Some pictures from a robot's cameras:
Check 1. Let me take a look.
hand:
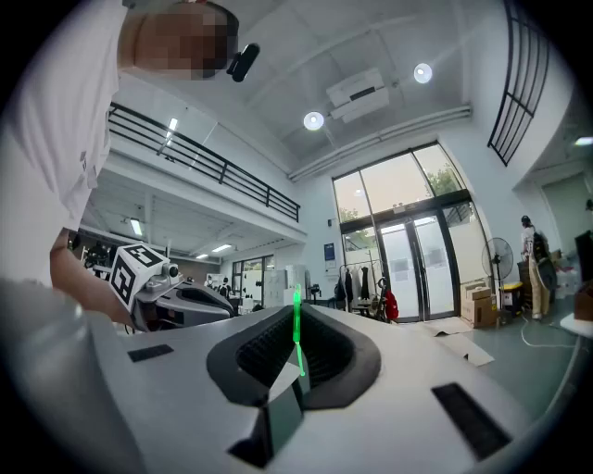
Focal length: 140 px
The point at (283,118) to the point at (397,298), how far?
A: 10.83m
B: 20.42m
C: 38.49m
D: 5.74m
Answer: D: 5.74m
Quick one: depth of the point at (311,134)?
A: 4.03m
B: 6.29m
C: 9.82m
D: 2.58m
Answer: A: 4.03m
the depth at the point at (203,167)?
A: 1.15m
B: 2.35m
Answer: B: 2.35m
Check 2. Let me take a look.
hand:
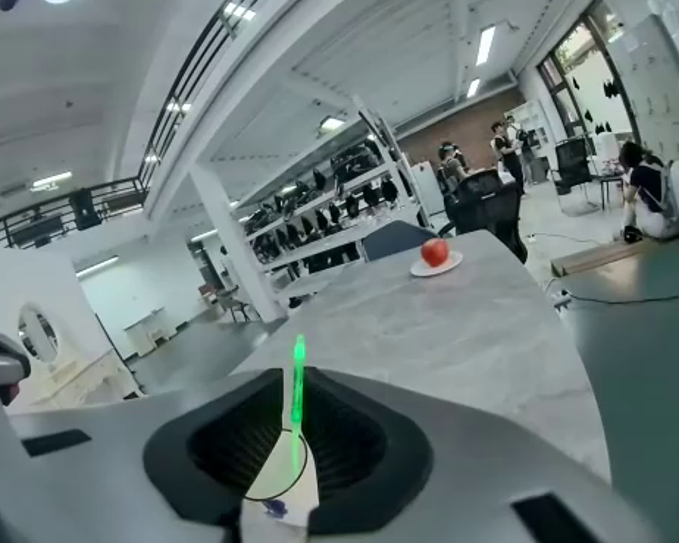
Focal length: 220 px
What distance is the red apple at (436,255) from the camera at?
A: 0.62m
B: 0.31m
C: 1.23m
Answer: A: 0.62m
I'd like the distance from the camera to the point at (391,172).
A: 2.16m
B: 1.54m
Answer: B: 1.54m
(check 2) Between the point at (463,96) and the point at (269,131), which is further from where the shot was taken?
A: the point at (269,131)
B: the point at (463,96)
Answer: B: the point at (463,96)
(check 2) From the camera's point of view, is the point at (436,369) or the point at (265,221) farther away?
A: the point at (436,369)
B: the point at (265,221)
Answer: B: the point at (265,221)
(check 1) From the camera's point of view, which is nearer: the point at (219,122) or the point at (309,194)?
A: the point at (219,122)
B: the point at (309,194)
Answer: A: the point at (219,122)
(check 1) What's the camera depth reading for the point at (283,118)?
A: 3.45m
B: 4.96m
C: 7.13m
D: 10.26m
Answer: A: 3.45m
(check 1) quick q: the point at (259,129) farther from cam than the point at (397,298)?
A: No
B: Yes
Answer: B: Yes
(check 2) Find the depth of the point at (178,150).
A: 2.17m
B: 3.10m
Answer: A: 2.17m
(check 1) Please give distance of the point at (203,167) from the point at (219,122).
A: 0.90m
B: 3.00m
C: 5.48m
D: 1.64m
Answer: D: 1.64m
